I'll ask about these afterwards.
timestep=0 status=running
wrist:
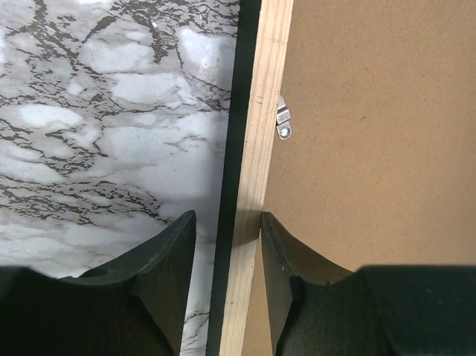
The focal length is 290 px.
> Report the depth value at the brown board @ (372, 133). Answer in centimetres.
17.3
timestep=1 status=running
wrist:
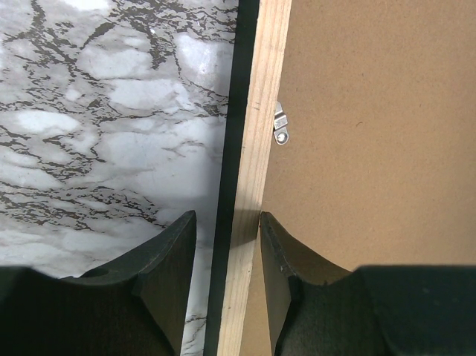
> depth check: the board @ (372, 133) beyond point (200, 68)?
yes
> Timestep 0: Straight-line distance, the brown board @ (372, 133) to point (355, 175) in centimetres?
2.7
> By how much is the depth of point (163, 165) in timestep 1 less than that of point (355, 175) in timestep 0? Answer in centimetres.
4.3
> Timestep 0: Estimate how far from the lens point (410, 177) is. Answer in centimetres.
20.1
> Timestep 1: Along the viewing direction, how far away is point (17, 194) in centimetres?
11.6
